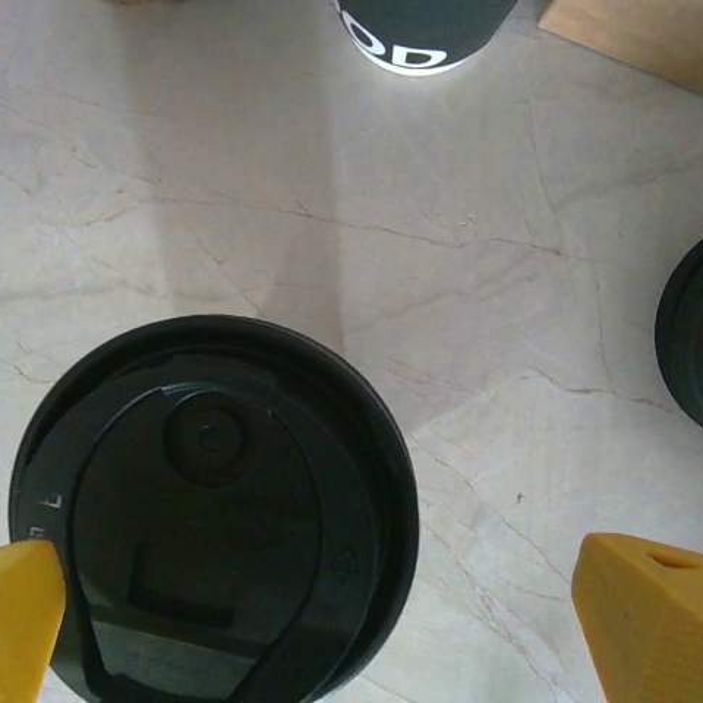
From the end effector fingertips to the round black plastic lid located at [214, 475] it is 3 cm.
